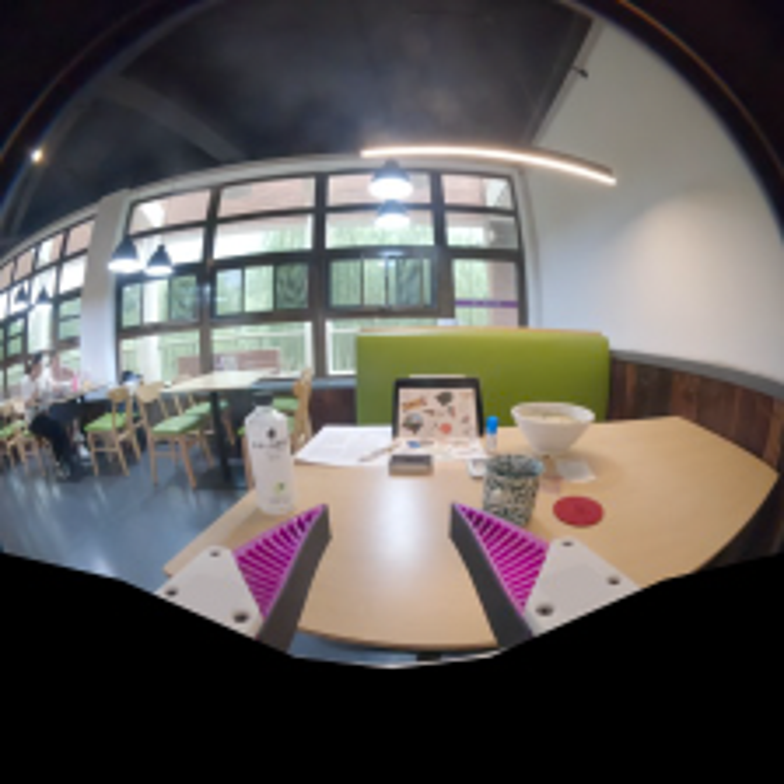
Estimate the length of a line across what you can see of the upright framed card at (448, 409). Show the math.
Actual size ≈ 24.7 cm
Edge pixels: (393, 409), (481, 409)
Size in the image = 481 - 393 = 88 px
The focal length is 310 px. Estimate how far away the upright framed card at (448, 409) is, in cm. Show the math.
Depth = focal length × actual size / size in the image = 310 × 24.7 / 88 = 87.0 cm
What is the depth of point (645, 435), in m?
0.66
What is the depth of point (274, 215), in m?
2.79
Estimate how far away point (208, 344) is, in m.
2.88
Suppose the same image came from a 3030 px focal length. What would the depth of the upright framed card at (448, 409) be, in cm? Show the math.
Depth = focal length × actual size / size in the image = 3030 × 24.7 / 88 = 850.5 cm
